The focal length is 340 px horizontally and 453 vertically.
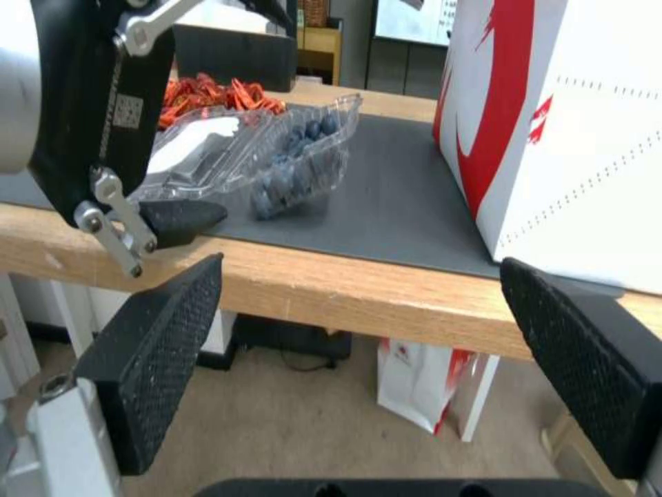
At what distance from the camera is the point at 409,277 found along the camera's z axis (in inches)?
8.94

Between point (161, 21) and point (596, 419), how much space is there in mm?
167

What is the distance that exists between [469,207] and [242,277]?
20.6cm

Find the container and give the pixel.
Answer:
(290, 159)

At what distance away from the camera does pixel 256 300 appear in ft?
0.710

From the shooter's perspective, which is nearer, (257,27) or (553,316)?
(553,316)

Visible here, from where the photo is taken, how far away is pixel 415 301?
20.8 centimetres

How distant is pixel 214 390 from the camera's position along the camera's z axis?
110.5 cm

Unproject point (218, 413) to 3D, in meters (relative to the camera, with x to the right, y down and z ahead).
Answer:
(-0.353, 0.390, 1.052)

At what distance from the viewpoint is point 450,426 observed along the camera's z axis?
3.525ft

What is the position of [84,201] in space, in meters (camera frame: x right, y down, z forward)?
(-0.109, -0.015, 0.147)

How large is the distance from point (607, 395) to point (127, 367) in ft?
0.342

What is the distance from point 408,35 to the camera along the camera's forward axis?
2213 mm

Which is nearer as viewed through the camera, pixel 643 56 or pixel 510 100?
pixel 643 56

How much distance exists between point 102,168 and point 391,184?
258 mm

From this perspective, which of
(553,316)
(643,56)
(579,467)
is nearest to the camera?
(553,316)

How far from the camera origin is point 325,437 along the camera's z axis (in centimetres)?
101.7

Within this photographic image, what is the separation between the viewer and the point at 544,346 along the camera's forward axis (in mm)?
96
